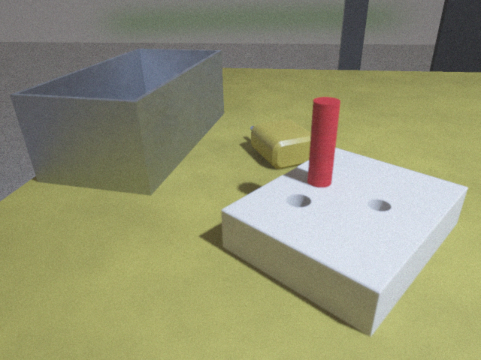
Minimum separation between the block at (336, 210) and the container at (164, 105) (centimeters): 7.2
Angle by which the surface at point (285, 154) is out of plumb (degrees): 0
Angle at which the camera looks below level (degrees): 29
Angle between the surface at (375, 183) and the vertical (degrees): 90
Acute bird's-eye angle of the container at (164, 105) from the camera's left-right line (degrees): 76
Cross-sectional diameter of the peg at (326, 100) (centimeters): 1.3
